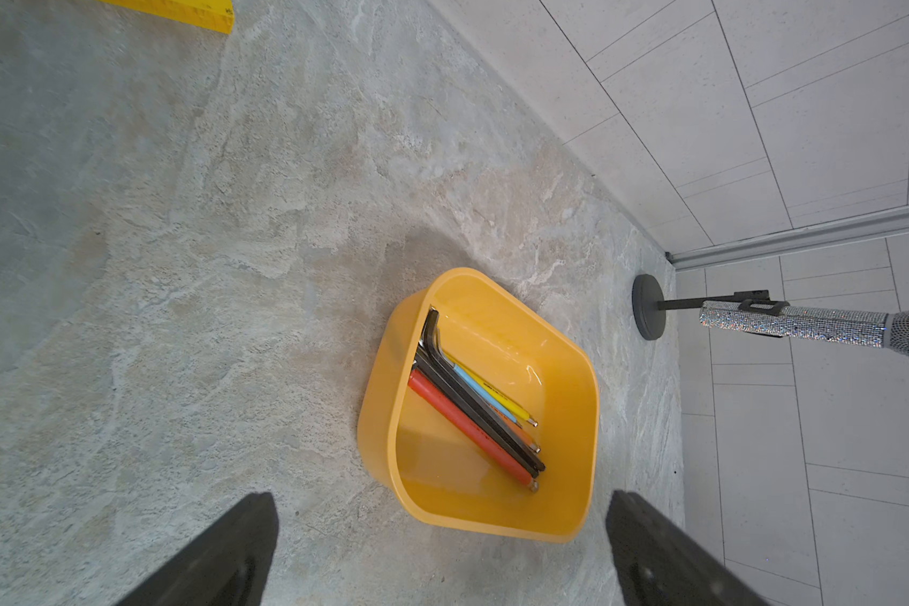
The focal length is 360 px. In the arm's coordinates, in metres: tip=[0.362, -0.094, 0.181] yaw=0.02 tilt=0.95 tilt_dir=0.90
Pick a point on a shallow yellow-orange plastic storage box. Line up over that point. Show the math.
Shallow yellow-orange plastic storage box: at (453, 489)
Going straight down, the gripper lands at: (258, 436)
Error right in the image: about 0.157 m
Error up in the image: about -0.053 m
Image right, in the arm's axes = (cos(yaw), sin(yaw)) = (cos(0.02), sin(0.02)) = (1.000, 0.020)
Image up, in the arm's axes = (-sin(yaw), cos(yaw)) = (-0.020, 1.000)
Move = error right * image right + error up * image up = 0.157 * (1.000, 0.020) + (-0.053) * (-0.020, 1.000) = (0.158, -0.050) m
Goal = tip + move = (0.362, -0.094) + (0.158, -0.050) = (0.520, -0.144) m
Distance to move = sqrt(0.158^2 + (-0.050)^2) = 0.166 m
Lined up already (within 0.02 m)? 0.166 >= 0.02, so no
